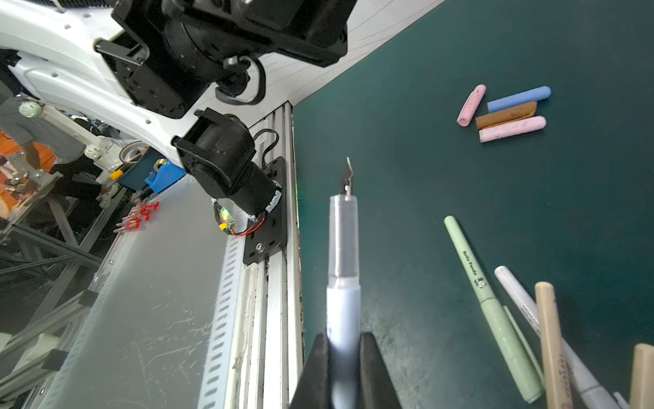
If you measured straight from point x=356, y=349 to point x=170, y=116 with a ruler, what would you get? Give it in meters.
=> Around 0.239 meters
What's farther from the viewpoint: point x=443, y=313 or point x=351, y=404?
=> Point x=443, y=313
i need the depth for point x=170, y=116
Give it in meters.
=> Around 0.238 meters
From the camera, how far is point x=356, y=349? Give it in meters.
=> Around 0.086 meters
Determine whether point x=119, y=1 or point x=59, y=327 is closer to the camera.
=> Point x=119, y=1
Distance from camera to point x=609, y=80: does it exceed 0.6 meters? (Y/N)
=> N
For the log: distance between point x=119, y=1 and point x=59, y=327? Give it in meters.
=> Around 0.735 meters
